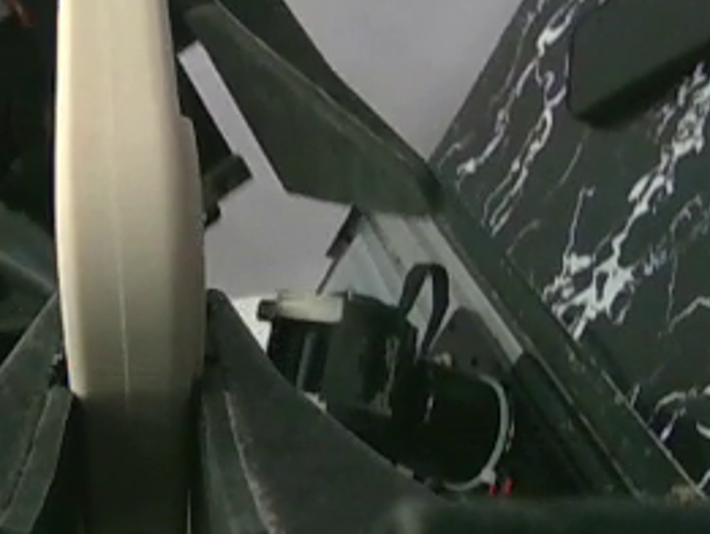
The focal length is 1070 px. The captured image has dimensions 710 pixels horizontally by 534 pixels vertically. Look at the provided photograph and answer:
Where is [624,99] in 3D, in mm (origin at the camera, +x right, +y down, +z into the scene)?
(149, -96, 632)

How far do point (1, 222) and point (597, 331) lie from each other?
1.366ft

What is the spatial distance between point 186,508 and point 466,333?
1.953 feet

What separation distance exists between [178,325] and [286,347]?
467 mm

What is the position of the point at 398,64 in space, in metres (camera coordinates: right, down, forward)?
(0.032, -0.158, 0.839)

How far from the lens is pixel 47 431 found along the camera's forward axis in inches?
3.57

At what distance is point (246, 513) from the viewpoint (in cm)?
7.5

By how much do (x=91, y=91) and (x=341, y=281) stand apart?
2.614 feet

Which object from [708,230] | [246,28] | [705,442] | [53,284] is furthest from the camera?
[708,230]

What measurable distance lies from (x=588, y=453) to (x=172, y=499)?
0.485 m

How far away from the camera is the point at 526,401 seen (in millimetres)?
626

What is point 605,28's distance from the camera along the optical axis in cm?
66.6

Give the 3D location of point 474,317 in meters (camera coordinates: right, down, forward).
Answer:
(0.072, 0.030, 0.702)

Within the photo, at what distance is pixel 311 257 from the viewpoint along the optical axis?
91.6cm

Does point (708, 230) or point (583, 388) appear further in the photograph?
point (583, 388)

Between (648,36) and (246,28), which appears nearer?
(246,28)

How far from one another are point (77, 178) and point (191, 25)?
7.63 inches

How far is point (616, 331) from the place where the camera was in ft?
1.909

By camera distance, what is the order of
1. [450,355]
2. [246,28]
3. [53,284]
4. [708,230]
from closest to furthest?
[53,284] < [246,28] < [708,230] < [450,355]

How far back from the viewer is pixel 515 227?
69.3cm

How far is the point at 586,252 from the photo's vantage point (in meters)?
0.625

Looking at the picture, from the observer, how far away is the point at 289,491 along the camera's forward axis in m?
0.081
